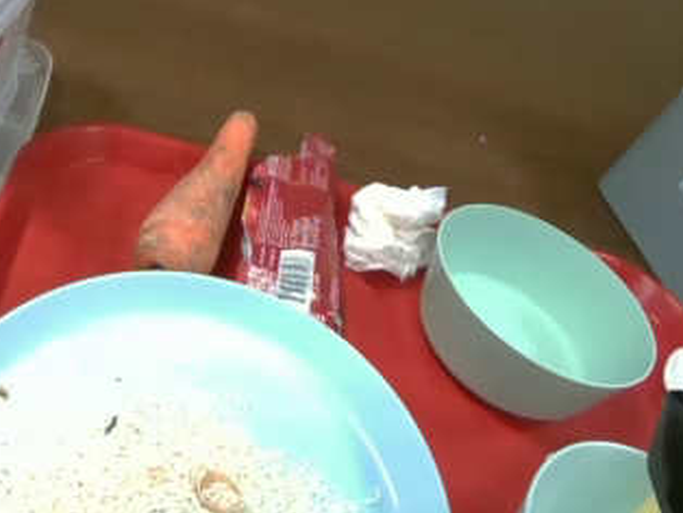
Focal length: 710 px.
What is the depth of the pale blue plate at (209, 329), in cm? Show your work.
Real size ≈ 16.9 cm
Edge pixels: (18, 310), (435, 468)
Size in pixels = √((435 − 18)² + (468 − 310)²) = 446 px
Depth = focal length × real size / size in pixels = 710 × 16.9 / 446 = 26.9 cm
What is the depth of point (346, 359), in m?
0.30
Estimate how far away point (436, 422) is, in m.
0.32
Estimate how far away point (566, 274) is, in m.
0.39
